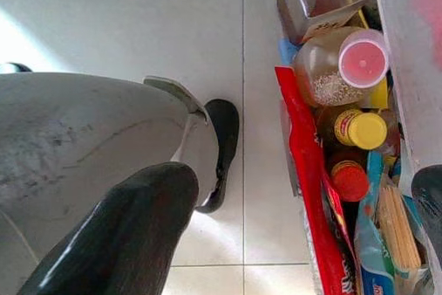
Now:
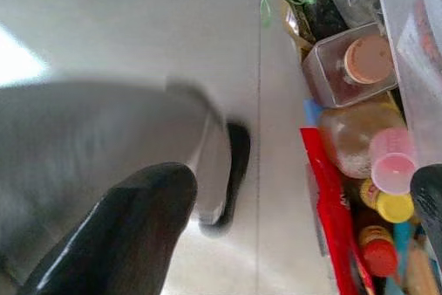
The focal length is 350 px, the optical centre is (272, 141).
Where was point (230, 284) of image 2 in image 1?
[216, 252]
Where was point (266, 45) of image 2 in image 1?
[248, 1]
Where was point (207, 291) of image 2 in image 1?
[193, 259]
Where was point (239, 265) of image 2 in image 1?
[225, 232]
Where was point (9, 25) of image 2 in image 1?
out of view
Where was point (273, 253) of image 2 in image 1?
[259, 219]
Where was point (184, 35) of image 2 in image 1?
out of view
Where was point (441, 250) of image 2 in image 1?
on the gripper
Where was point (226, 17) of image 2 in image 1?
out of view
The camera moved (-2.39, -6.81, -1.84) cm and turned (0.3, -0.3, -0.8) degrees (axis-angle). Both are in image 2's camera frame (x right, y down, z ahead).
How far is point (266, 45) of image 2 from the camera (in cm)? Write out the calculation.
Same point in image 1: (248, 1)
Lens distortion: small
With the camera's turn undone = (248, 1) rotated by (-0.3, 0.3, 0.8) degrees = (252, 3)
Shift in y = 3 - 45 = -42 px
Pixels from centre = 3 - 141 = -138 px
Depth = (focal length * move down - pixels from centre * move ahead) / shift = (350 * (-6.81) - (-138) * (-1.84)) / (-42) = (-2383.5 - 253.92) / (-42) = -2637.42 / (-42) = 62.8 cm
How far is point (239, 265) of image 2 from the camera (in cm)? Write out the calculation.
Same point in image 1: (225, 232)
Lens distortion: small
With the camera's turn undone = (225, 232) rotated by (-0.3, 0.3, 0.8) degrees = (226, 233)
Shift in y = 233 - 265 = -32 px
Pixels from centre = 233 - 141 = 92 px
Depth = (focal length * move down - pixels from centre * move ahead) / shift = (350 * (-6.81) - 92 * (-1.84)) / (-32) = (-2383.5 - (-169.28)) / (-32) = -2214.22 / (-32) = 69.2 cm
